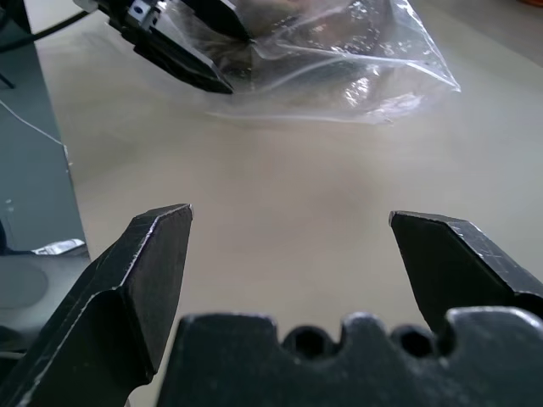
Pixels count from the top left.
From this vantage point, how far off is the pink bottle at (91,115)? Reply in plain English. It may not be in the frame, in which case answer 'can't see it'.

can't see it

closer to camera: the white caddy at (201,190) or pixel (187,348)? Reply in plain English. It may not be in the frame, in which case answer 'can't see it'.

can't see it

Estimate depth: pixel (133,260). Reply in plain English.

I'd say 0.064 m.

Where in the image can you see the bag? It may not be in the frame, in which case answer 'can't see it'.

(356,76)

